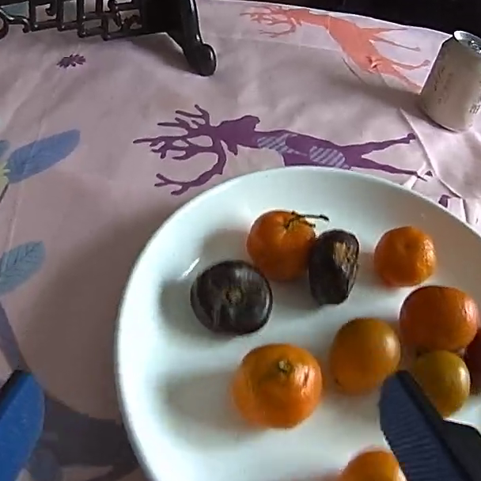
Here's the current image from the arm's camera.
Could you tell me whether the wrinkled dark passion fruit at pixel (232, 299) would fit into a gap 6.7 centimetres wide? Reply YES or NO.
YES
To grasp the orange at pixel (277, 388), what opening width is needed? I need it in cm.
Somewhere near 4.0 centimetres.
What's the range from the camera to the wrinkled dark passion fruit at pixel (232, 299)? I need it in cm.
Around 24.1 centimetres.
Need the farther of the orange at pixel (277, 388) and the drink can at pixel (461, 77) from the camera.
The drink can, it's more distant.
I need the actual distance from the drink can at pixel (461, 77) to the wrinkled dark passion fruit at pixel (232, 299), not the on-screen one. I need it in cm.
roughly 32.8 centimetres
